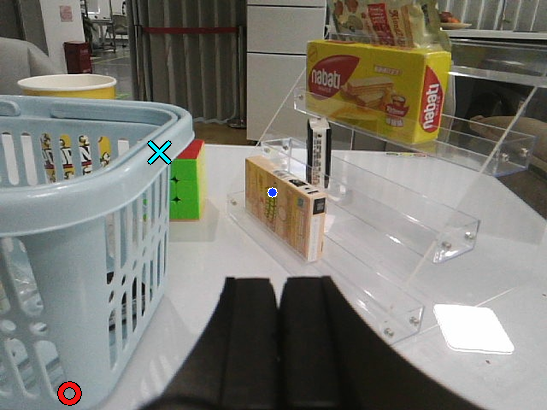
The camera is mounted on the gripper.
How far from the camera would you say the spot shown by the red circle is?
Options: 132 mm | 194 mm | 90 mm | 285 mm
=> 285 mm
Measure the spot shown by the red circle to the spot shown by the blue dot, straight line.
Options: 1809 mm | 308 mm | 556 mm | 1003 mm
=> 308 mm
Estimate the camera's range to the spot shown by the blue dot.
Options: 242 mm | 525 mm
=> 525 mm
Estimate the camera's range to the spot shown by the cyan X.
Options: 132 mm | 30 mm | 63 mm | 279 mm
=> 279 mm
